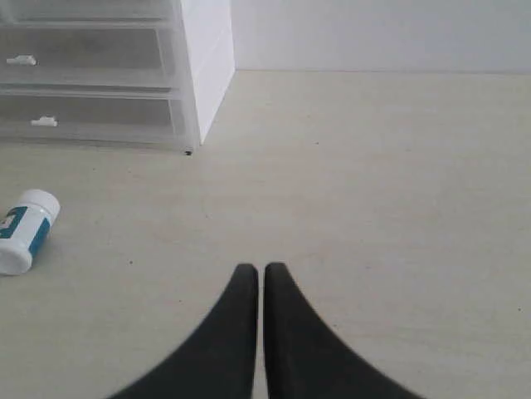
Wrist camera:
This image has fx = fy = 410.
Relative to where the hand is now, is the bottle at (26, 228) left or right?
=> left
How far ahead along the tool axis is the bottle at (26, 228) from the TCP?
=> roughly 20.4cm
